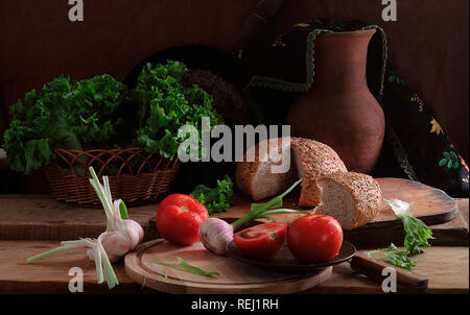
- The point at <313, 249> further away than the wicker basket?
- no
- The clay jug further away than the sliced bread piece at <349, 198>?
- yes
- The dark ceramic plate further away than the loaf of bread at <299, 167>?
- no
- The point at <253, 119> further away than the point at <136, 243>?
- yes
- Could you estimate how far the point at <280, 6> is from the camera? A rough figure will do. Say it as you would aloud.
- one hundred sixty-six centimetres
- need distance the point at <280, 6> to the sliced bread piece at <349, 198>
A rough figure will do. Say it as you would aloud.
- forty-nine centimetres
